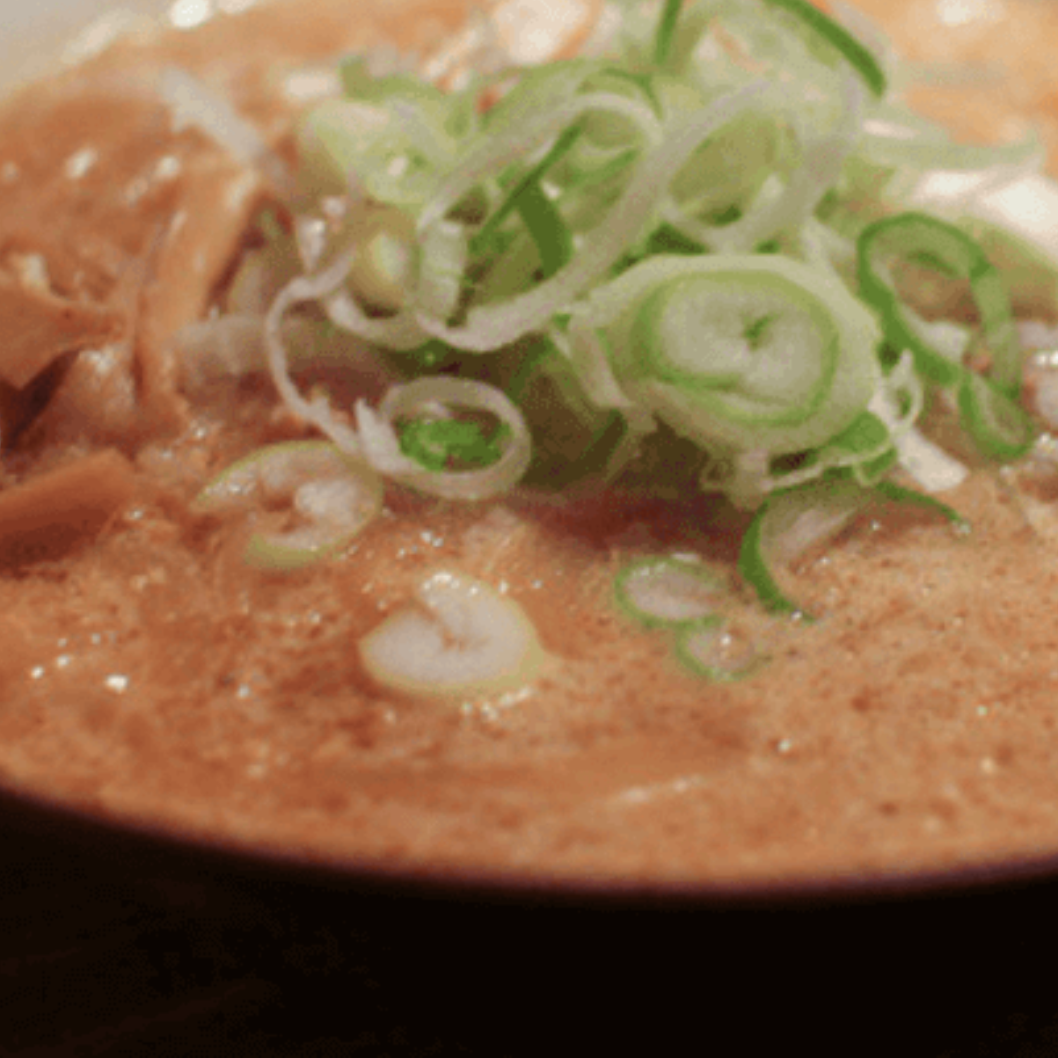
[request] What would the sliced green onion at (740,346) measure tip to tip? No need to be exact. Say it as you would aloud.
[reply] Twenty-six millimetres.
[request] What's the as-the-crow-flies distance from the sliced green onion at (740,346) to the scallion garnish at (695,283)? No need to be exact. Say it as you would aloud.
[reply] Seven millimetres.
